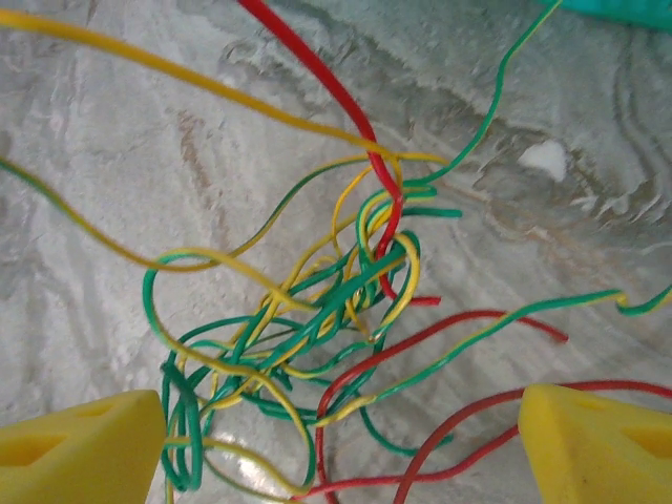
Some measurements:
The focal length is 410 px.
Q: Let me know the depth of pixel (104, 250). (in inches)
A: Roughly 10.1in from the viewpoint.
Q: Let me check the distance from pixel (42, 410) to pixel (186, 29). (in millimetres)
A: Around 277mm, point to point.
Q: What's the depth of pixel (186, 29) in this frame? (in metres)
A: 0.311m from the camera.
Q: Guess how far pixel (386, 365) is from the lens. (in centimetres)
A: Looks like 17.8cm.
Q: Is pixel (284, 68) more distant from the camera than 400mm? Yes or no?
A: no
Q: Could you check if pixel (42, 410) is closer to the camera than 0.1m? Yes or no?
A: no
